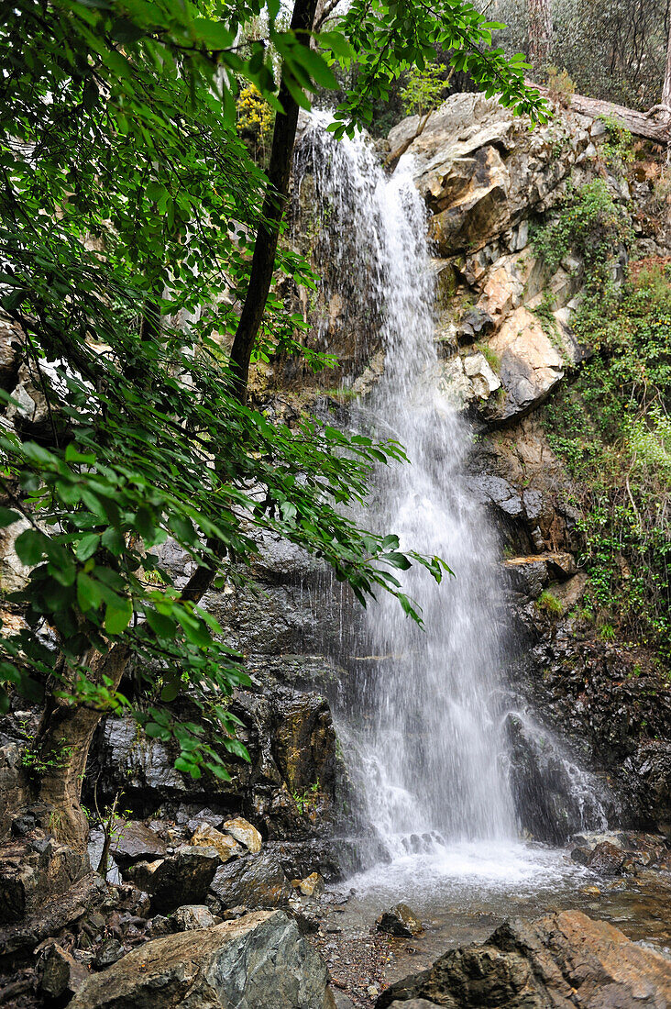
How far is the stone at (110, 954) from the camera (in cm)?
326.4
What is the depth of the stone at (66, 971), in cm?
285.0
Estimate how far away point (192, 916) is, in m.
3.79
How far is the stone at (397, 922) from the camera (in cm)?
444.9
